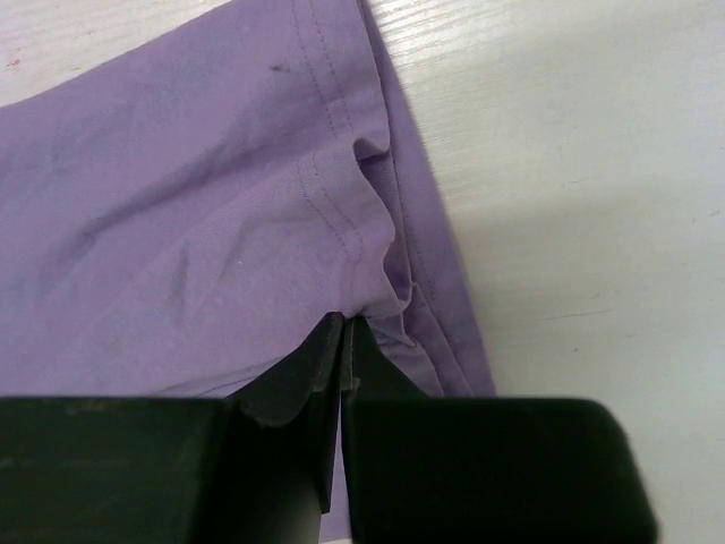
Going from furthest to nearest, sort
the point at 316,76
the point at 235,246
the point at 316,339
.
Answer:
1. the point at 235,246
2. the point at 316,76
3. the point at 316,339

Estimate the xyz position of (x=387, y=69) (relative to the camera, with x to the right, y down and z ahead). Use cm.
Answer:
(0.8, -7.0, 14.8)

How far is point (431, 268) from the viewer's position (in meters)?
0.165

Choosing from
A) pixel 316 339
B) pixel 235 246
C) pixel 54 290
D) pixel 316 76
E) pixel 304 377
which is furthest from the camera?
pixel 54 290

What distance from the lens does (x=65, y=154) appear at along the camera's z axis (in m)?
0.169

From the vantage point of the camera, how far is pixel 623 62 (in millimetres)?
140

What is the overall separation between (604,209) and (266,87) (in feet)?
0.403

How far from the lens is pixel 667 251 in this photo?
15.4 cm

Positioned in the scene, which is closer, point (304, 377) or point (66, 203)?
point (304, 377)

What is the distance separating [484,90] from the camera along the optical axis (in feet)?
0.485

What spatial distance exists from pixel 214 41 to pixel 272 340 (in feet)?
0.356

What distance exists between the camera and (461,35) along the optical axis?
0.144 m

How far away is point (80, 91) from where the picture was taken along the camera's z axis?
16.1 centimetres

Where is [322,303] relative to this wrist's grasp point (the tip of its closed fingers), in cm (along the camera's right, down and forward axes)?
(-0.9, -0.8, 1.4)

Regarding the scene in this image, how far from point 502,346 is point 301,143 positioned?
10.7 cm

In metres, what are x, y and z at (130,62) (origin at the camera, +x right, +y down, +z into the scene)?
(-0.082, -0.077, 0.156)

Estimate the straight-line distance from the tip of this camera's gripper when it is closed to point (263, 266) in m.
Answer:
0.040

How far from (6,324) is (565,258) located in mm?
237

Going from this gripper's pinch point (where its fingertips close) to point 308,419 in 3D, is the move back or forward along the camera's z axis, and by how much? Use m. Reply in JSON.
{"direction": "back", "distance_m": 0.077}

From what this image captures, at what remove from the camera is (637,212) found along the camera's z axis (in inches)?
5.99

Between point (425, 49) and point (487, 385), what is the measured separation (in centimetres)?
12.5

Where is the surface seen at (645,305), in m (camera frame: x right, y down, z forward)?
(0.103, 0.010, 0.161)

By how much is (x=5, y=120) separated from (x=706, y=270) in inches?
10.41

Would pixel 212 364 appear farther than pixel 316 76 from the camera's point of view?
Yes

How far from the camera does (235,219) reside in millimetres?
163

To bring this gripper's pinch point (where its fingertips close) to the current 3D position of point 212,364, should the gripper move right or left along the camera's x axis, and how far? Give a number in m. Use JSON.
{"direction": "left", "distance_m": 0.055}

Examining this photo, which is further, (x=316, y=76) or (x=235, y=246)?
(x=235, y=246)
